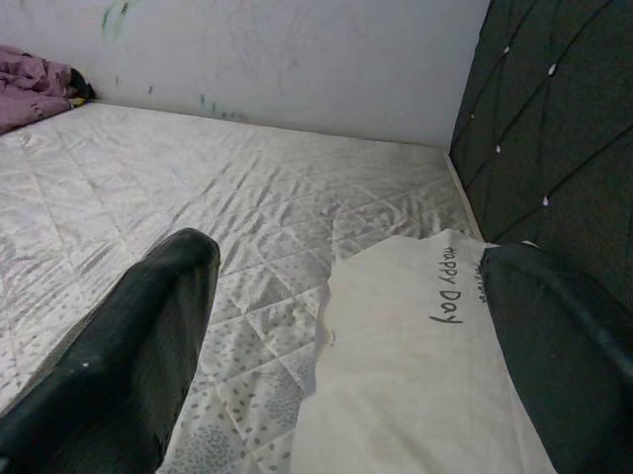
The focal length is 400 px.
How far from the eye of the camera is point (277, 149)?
1.212 meters

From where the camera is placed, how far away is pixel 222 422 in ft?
1.603

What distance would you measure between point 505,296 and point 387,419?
0.293m

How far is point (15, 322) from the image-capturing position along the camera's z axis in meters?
0.584

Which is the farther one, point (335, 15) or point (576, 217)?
point (335, 15)

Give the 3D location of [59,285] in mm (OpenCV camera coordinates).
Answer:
(-415, 87, 654)

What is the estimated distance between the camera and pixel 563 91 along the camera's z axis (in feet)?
2.082

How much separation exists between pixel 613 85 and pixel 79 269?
0.843 metres

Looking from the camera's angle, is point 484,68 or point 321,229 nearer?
point 321,229

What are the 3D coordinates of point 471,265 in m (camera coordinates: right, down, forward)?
(0.199, 0.041, 0.512)

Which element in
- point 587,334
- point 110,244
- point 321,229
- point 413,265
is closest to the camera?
point 587,334

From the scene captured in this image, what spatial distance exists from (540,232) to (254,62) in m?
1.035

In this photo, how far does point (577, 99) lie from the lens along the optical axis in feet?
1.944

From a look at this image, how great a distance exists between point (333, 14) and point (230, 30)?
332 millimetres

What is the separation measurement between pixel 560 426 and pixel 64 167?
3.825 ft

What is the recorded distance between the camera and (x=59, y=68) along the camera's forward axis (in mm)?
1343

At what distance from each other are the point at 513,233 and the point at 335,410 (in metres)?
0.524

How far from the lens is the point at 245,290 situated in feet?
2.245

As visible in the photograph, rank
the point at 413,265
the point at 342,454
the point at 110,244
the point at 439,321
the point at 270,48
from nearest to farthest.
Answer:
the point at 342,454, the point at 439,321, the point at 413,265, the point at 110,244, the point at 270,48

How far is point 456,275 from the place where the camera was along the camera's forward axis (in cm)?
49.2

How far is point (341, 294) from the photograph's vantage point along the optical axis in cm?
56.2

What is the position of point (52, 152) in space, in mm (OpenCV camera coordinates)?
(-700, -214, 1073)
